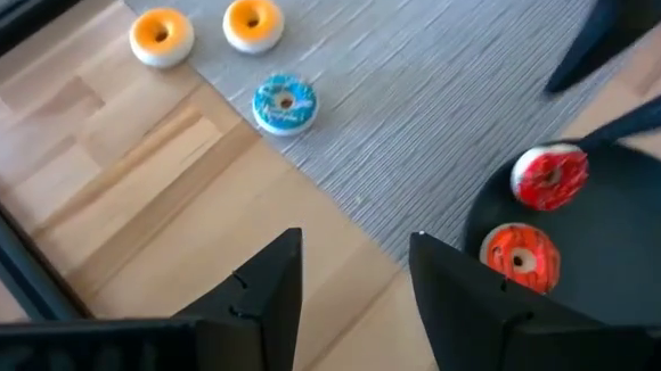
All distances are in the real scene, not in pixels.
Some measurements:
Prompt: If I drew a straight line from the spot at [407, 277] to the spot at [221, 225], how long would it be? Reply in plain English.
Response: 15.0 cm or so.

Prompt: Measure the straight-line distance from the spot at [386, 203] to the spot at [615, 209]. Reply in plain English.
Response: About 18.7 cm apart.

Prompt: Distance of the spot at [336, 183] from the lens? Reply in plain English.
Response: Estimated at 30.2 cm.

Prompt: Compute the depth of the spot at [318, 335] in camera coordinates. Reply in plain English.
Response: Estimated at 27.0 cm.

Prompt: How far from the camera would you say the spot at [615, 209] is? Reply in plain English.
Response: About 29.9 cm from the camera.

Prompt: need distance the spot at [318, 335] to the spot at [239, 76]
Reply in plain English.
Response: Straight line: 22.4 cm.

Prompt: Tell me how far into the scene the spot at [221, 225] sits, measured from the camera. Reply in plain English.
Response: The depth is 28.8 cm.

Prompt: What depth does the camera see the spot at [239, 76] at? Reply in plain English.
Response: Maybe 32.4 cm.

